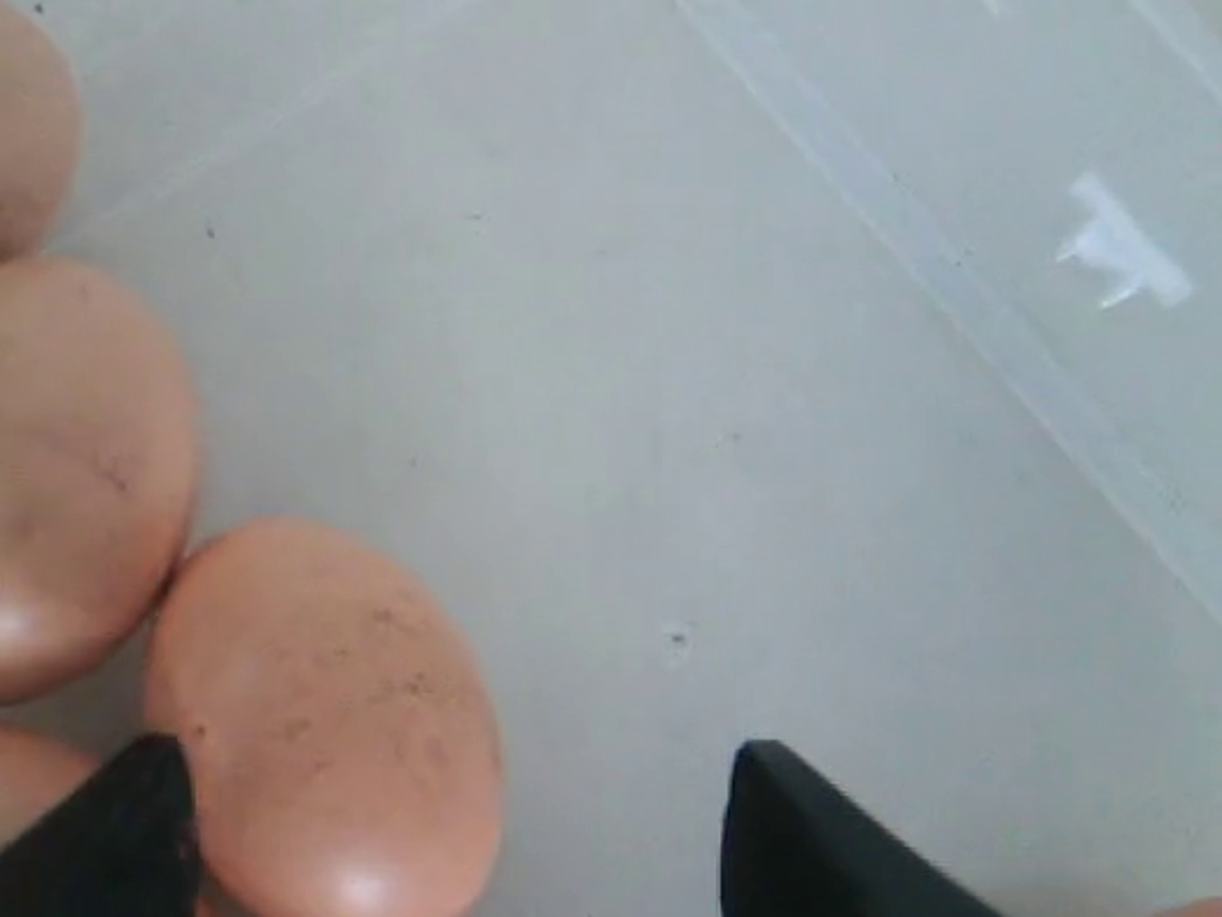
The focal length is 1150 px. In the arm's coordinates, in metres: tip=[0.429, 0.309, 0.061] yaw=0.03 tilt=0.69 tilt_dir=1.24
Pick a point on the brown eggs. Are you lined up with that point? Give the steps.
Brown eggs: pixel (325, 738)
Going straight down, the gripper lands at: (446, 818)
Error right in the picture ≈ -0.014 m
Error up in the picture ≈ 0.008 m
Picture right, in the arm's axes = (cos(yaw), sin(yaw)) = (cos(0.03), sin(0.03)) = (1.000, 0.030)
Picture up, in the arm's axes = (-sin(yaw), cos(yaw)) = (-0.030, 1.000)
Move = error right × picture right + error up × picture up = -0.014 × (1.000, 0.030) + 0.008 × (-0.030, 1.000) = (-0.014, 0.008) m
Target = tip + move = (0.429, 0.309) + (-0.014, 0.008) = (0.415, 0.317) m
Length of the move = √((-0.014)² + 0.008²) = 0.016 m
Lined up (within 0.02 m)? 0.016 < 0.02, so yes
